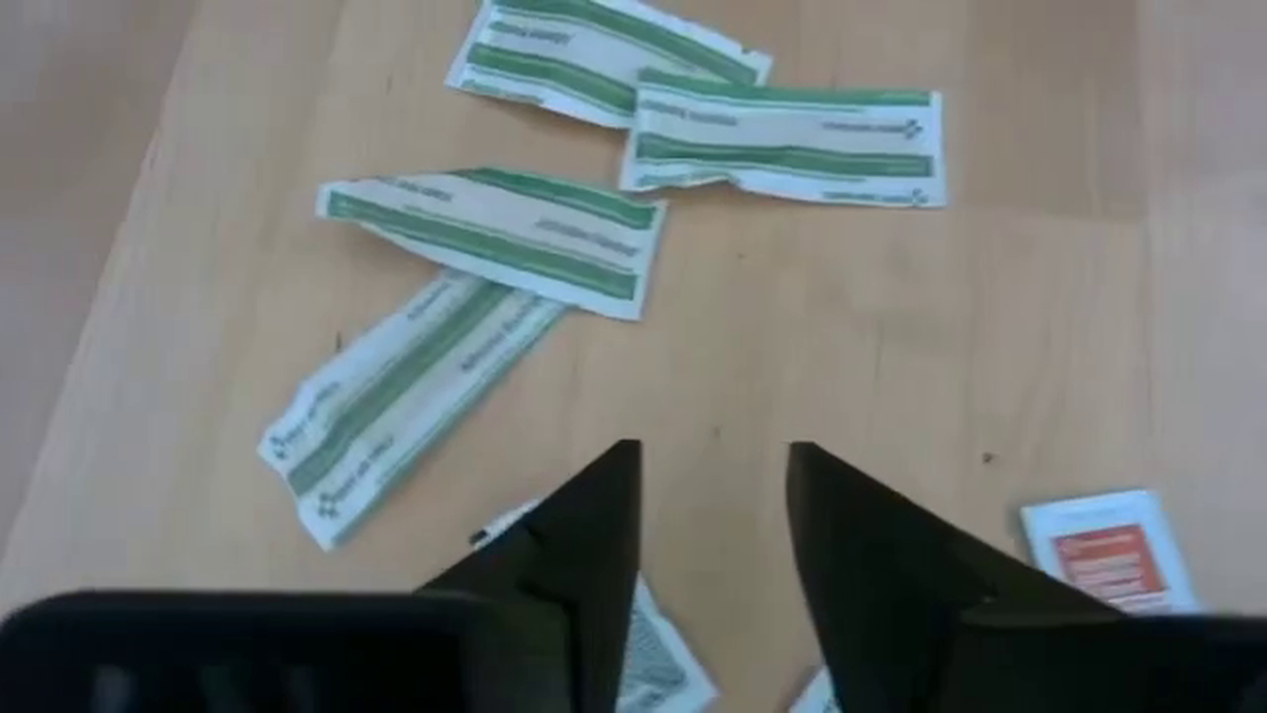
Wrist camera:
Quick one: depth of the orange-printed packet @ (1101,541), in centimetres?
about 14.7 centimetres
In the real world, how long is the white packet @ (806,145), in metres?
about 0.084 metres
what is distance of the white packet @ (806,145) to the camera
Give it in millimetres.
about 175 millimetres
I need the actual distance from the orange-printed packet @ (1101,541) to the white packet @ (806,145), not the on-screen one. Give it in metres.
about 0.121 metres
